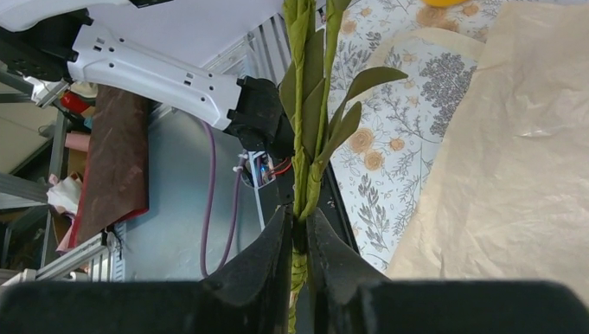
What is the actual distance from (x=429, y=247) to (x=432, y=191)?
6.7 centimetres

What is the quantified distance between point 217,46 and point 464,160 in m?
0.582

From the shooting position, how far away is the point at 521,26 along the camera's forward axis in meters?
0.448

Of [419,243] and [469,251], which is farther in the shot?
[419,243]

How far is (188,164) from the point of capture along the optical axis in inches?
29.51

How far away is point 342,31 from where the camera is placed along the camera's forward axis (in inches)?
25.41

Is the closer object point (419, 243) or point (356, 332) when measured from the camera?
point (356, 332)

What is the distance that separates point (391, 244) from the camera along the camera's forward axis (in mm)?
471

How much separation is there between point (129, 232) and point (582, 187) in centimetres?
76.4

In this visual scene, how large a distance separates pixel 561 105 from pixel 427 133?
0.496 ft

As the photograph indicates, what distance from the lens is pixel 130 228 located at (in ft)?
2.570

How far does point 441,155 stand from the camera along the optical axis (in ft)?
1.515

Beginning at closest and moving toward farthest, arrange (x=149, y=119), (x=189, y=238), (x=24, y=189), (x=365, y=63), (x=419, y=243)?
1. (x=419, y=243)
2. (x=365, y=63)
3. (x=189, y=238)
4. (x=149, y=119)
5. (x=24, y=189)

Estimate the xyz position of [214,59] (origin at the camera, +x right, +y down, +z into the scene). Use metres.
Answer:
(-0.178, -0.239, 0.833)

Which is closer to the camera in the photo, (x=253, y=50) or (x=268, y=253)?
(x=268, y=253)

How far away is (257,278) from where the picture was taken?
0.078 m

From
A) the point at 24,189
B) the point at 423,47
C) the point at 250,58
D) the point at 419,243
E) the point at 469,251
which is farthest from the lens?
the point at 24,189

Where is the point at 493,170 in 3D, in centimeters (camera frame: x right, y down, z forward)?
(23.3, 0.4, 43.2)

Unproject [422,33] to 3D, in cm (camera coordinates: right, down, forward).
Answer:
(19.2, -20.0, 55.4)

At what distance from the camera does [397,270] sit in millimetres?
448

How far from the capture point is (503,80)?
446 mm

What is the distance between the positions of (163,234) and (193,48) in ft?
1.295

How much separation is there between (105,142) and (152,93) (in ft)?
1.737
